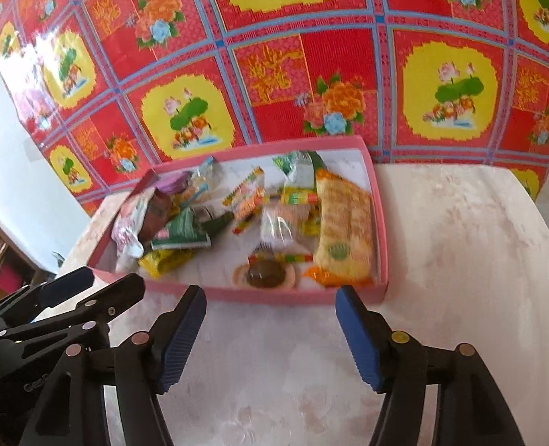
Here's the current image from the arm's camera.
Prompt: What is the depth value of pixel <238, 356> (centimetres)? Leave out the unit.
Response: 14.8

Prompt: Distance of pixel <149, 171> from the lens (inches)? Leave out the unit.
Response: 12.0

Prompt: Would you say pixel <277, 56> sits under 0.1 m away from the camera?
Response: no

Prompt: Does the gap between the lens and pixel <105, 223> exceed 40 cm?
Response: no

